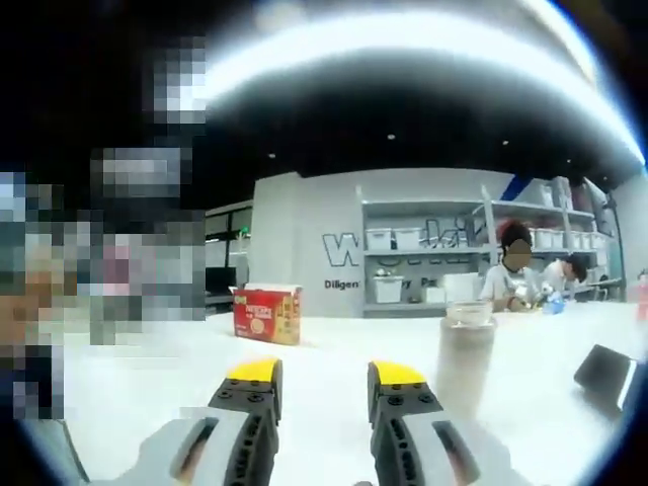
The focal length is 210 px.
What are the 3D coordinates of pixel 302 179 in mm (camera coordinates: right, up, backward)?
(-357, 1248, -3081)

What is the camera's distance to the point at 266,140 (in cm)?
221.8

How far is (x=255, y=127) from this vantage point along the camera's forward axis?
1.968 metres

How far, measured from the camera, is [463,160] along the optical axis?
7.436 feet

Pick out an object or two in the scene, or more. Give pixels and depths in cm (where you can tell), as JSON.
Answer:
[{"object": "table", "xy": [142, 384]}, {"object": "cup", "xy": [465, 352], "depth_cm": 17.8}, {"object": "red Nescafe box", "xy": [266, 313], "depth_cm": 64.5}]

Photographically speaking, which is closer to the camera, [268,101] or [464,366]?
[464,366]

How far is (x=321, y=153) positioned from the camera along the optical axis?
2.528 m

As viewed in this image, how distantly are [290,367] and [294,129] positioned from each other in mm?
2389

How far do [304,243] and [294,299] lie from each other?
2376 mm

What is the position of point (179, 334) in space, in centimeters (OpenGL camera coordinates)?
(-51.6, -25.8, -59.7)

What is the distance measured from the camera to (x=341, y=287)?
2.799m

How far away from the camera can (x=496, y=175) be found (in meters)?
2.267

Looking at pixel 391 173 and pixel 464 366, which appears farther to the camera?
pixel 391 173

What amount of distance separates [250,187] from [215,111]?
1.753 meters

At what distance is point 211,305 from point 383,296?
2.021m

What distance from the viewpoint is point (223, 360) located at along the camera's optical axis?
44.1cm

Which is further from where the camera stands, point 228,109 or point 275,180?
point 275,180

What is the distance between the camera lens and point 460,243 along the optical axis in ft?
7.889
